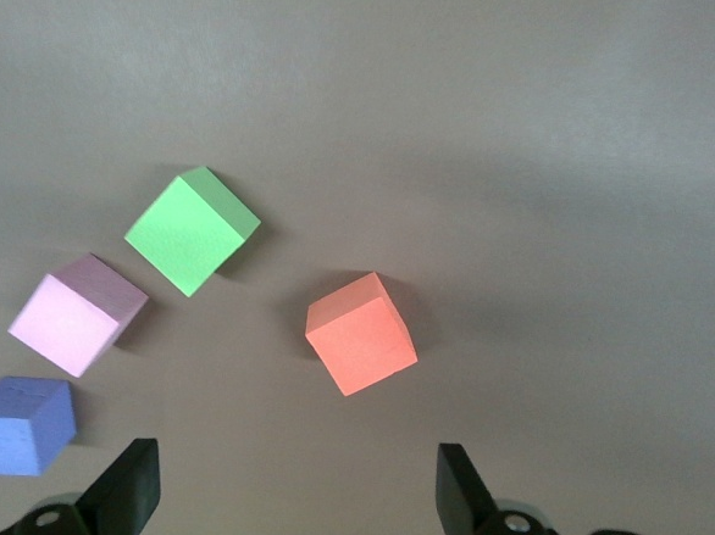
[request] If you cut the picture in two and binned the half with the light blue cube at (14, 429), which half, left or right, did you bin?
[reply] Left.
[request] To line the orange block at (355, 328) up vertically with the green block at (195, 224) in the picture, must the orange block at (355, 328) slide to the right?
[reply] No.
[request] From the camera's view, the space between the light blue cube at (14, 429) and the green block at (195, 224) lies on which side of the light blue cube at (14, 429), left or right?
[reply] Right.
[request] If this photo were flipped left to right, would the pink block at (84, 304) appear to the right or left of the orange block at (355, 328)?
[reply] Right.
